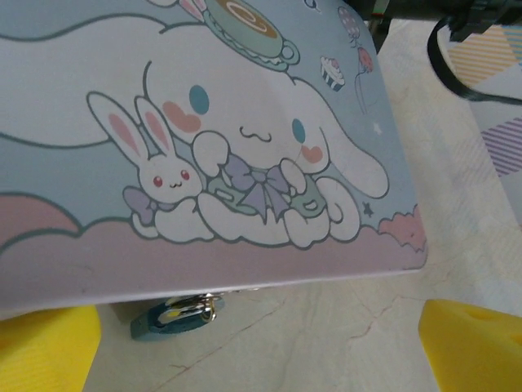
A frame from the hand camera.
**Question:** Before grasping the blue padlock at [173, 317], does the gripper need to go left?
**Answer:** yes

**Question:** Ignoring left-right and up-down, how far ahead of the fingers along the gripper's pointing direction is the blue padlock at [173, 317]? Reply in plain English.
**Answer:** The forward offset of the blue padlock at [173, 317] from the gripper's fingertips along the tool axis is 1.9 cm.

